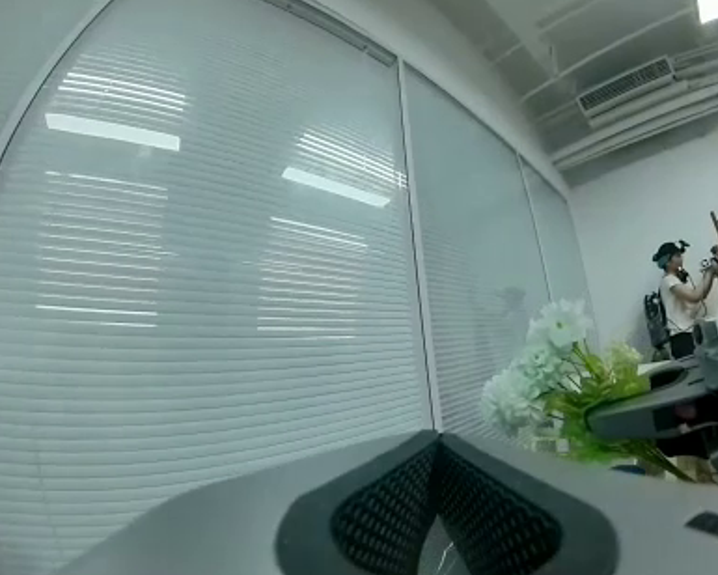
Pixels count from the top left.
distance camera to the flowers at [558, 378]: 18 centimetres
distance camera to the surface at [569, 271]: 179 centimetres
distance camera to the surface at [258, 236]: 65 centimetres
